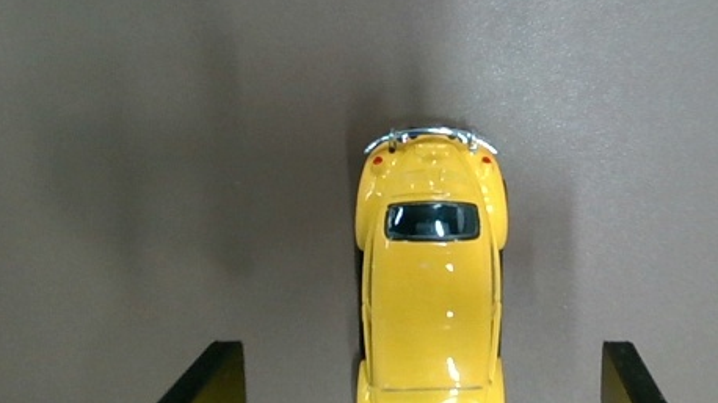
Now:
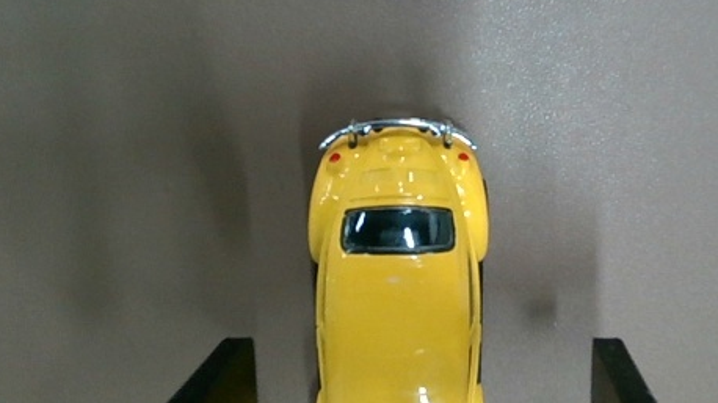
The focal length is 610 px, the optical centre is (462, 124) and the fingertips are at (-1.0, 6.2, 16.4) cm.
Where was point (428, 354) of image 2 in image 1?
[455, 328]
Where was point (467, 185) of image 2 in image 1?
[490, 184]
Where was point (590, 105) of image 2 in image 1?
[595, 116]
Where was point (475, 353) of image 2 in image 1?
[496, 329]
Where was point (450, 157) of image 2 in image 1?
[475, 160]
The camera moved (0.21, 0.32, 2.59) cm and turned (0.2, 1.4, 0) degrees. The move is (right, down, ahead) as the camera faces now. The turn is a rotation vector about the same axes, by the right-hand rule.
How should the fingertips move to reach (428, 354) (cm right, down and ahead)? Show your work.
In image 1: (455, 328)
Lens distortion: small
Corrected for the turn = (455, 328) rotated by (-0.2, -1.4, 0) degrees = (440, 330)
Disparity in y = 330 - 354 = -24 px
Pixels from centre = 330 - 124 = 206 px
Depth = (focal length * move down - pixels from centre * move ahead) / disparity = (610 * 0.32 - 206 * 2.59) / (-24) = (195.2 - 533.54) / (-24) = -338.34 / (-24) = 14.1 cm
Right of the camera = (x - centre x) * depth / focal length = (428 - 462) * 14.1 / 610 = -0.8 cm
Down from the camera = (y - centre y) * depth / focal length = (354 - 124) * 14.1 / 610 = 5.3 cm
From the fingertips = (right, down, depth) - fingertips = (-0.8, 5.3, 14.1) - (-1.0, 6.2, 16.4) = (0.2, -0.9, -2.3) cm
Would closing now pinch that exact spot? maybe
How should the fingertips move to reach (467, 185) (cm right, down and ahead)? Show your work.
In image 1: (490, 184)
Lens distortion: small
Corrected for the turn = (490, 184) rotated by (-0.2, -1.4, 0) degrees = (475, 186)
Disparity in x = 475 - 467 = 8 px, too small to triangulate
Depth by eye ≈ 14.8 cm
Right of the camera = (x - centre x) * depth / focal length = (467 - 462) * 14.8 / 610 = 0.1 cm
Down from the camera = (y - centre y) * depth / focal length = (185 - 124) * 14.8 / 610 = 1.5 cm
From the fingertips = (right, down, depth) - fingertips = (0.1, 1.5, 14.8) - (-1.0, 6.2, 16.4) = (1.1, -4.7, -1.6) cm
Would closing now pinch that exact spot? no
